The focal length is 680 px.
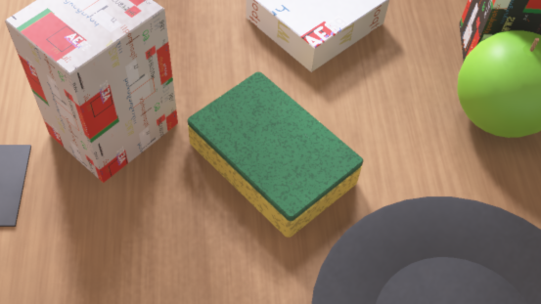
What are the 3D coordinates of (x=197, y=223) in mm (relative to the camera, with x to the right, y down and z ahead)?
(-50, 48, 456)

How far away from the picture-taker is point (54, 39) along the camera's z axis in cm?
39.1

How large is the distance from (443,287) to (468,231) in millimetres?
43

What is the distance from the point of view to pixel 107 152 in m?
0.451

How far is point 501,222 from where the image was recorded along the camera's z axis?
1.479 feet

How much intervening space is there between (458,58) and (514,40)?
8.3cm

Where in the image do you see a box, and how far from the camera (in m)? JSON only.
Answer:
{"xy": [98, 67], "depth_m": 0.393}

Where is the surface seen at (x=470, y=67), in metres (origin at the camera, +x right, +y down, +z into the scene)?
(0.137, -0.058, 0.479)

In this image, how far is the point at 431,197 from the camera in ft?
1.501

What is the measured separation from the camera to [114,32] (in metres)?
0.396

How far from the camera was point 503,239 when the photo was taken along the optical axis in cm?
44.6

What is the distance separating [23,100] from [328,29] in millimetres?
238

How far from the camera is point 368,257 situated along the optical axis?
17.13 inches

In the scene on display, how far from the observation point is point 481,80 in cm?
46.9
